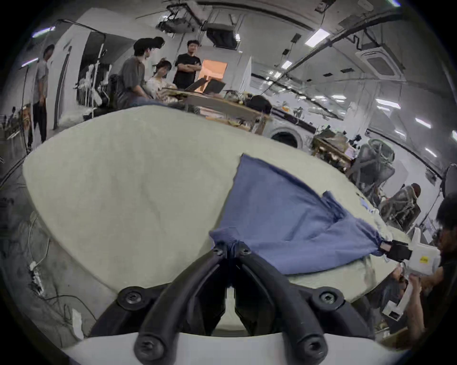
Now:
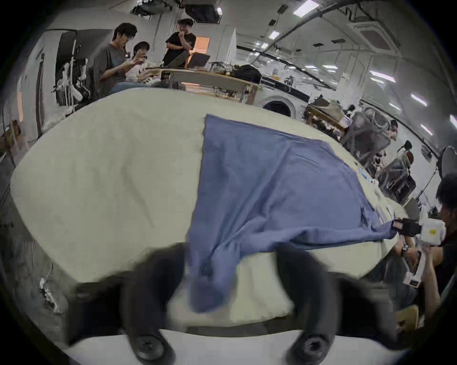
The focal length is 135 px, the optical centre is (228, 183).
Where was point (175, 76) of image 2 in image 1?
[191, 99]
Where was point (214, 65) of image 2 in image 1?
[228, 93]
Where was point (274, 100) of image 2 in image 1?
[282, 131]
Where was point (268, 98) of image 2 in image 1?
[277, 129]
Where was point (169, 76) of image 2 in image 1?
[186, 98]
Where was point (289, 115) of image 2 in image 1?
[296, 145]
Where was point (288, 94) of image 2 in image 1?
[296, 125]
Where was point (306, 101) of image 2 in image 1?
[313, 133]
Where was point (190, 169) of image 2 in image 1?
[200, 192]
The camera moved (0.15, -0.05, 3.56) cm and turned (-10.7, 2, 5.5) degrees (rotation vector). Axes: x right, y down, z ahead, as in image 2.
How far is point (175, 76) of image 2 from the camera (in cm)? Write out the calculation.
Same point in image 1: (191, 99)
Lens distortion: too large to triangulate
Estimated depth ≈ 94.6 cm
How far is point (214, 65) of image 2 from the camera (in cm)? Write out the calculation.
Same point in image 1: (228, 93)
Lens distortion: too large to triangulate
Estimated depth ≈ 105.2 cm
